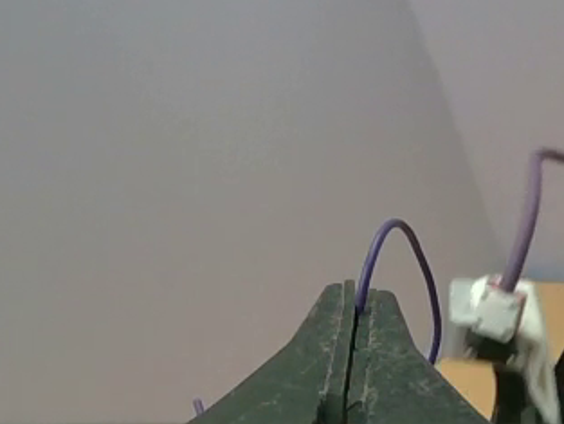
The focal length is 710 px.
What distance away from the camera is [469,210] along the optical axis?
1.12 m

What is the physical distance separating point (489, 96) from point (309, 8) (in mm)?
293

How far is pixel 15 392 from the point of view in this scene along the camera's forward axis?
69.4cm

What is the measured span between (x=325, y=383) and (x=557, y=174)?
96.5cm

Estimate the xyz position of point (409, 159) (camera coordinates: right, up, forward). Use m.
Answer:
(0.190, 0.077, 1.029)

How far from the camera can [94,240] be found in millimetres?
739

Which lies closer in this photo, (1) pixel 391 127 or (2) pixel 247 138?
(2) pixel 247 138

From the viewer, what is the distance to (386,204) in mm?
1000

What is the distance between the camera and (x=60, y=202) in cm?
71.7

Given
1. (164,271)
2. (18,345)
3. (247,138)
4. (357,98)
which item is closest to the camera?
(18,345)

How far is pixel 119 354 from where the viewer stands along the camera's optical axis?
757mm

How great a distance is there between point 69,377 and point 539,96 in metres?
0.68

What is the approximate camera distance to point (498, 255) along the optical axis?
1.13 metres

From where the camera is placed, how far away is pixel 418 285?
104.9cm

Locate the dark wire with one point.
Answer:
[424,264]

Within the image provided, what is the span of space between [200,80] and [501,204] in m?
0.53

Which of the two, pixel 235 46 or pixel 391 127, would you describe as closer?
pixel 235 46

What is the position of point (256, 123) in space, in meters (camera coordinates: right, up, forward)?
(-0.028, 0.105, 0.860)
